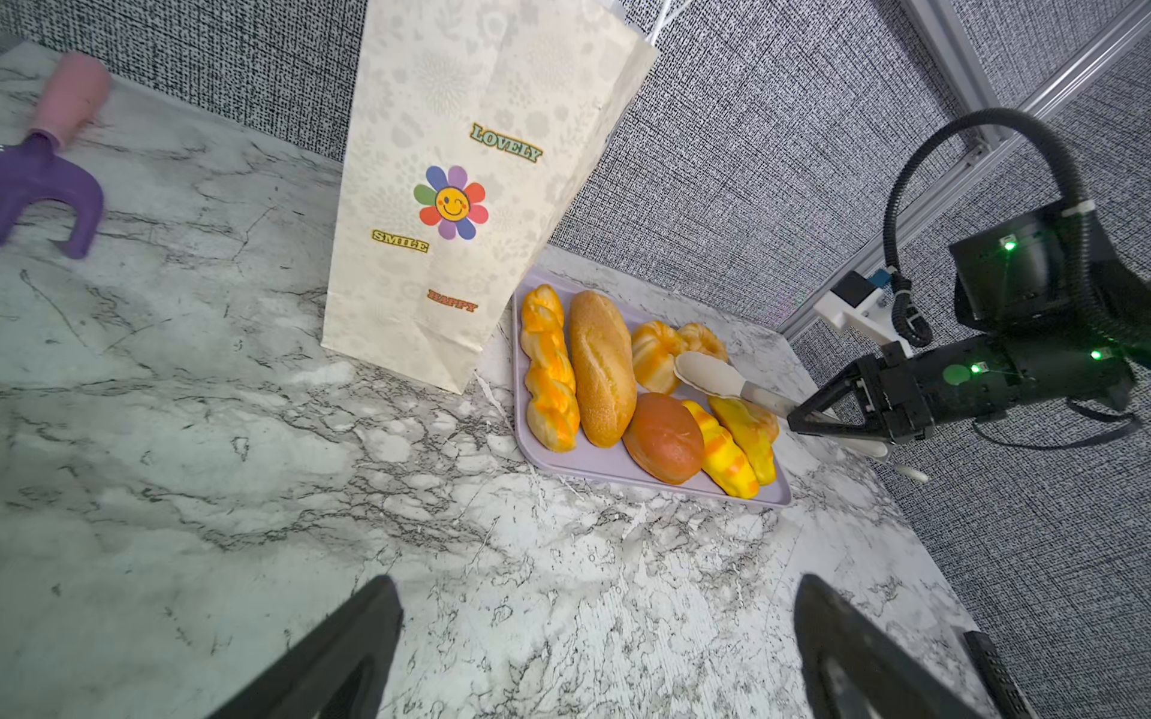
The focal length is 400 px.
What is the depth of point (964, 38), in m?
0.538
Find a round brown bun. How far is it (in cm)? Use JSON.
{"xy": [661, 438], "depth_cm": 39.7}
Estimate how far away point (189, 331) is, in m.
0.266
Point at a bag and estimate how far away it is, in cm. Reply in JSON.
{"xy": [497, 88], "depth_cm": 20.1}
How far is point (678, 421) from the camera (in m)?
0.418
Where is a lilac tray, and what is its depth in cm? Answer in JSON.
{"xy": [593, 462], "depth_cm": 38.3}
